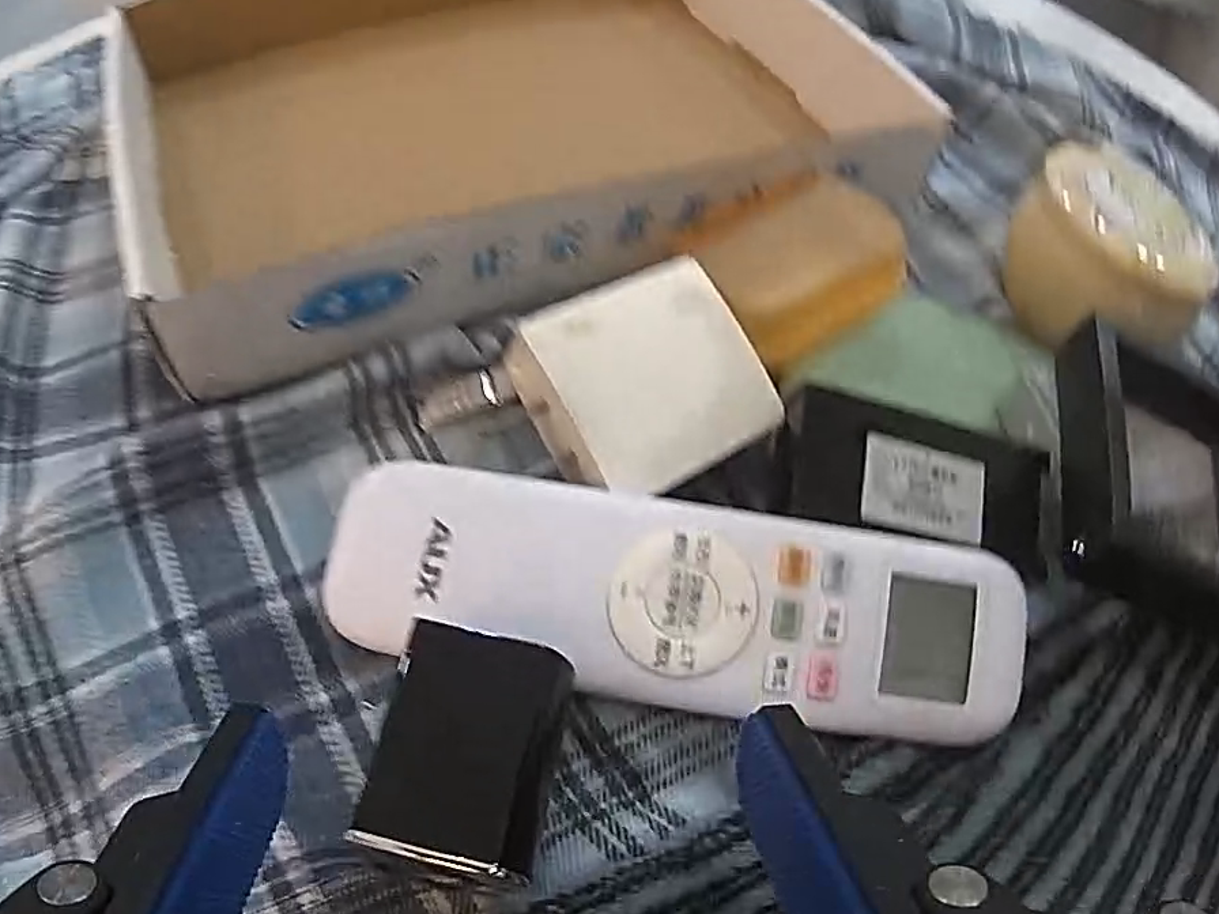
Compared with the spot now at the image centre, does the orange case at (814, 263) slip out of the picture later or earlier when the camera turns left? Earlier
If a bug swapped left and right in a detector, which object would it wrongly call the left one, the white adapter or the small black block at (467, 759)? The white adapter
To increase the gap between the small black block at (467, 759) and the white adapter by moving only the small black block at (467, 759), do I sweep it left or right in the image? Left
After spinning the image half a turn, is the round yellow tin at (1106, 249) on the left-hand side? Yes
